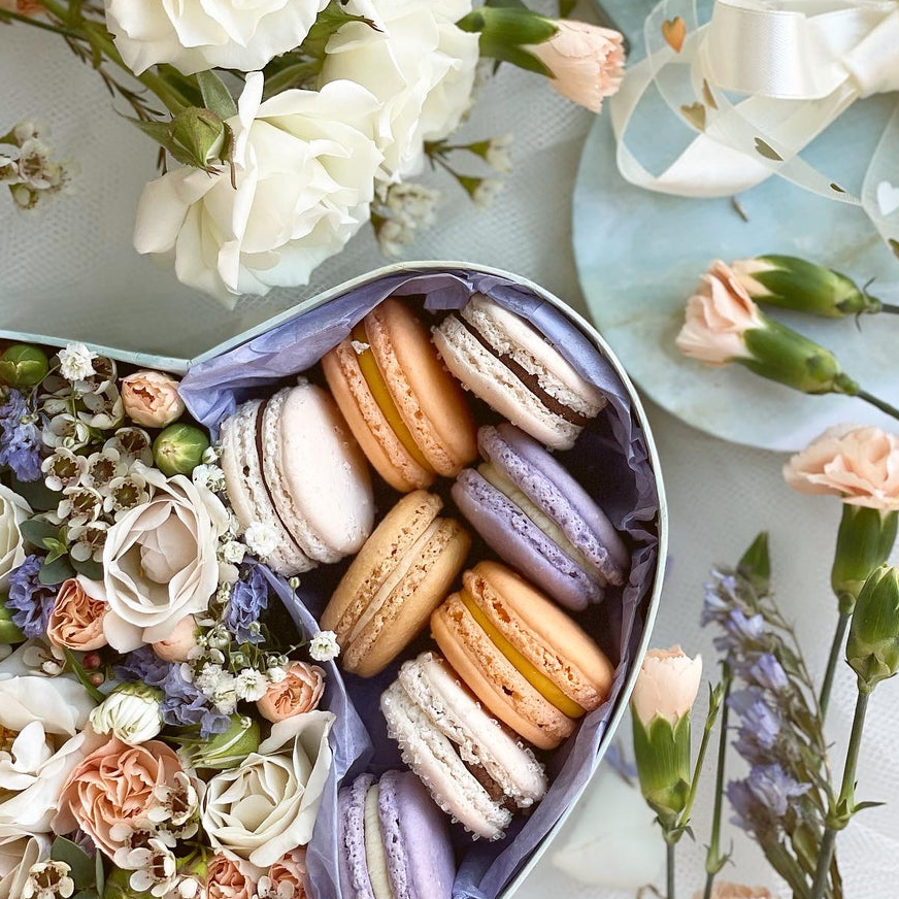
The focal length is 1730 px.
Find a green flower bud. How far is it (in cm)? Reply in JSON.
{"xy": [803, 287], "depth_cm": 42.0}
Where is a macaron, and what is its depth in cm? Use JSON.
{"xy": [395, 871], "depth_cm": 37.5}
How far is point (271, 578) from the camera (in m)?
0.38
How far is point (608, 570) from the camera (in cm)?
38.7
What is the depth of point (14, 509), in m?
0.37
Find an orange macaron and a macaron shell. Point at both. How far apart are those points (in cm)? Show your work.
Orange macaron: pixel (400, 398), depth ≈ 38.3 cm
Macaron shell: pixel (362, 884), depth ≈ 37.3 cm
Offset in the image plane ≈ 10.6 cm
Depth offset = 38.3 - 37.3 = 1.0 cm
Straight-line distance = √(offset in the image plane² + depth offset²) = √(10.6² + 1.0²) = 10.6 cm
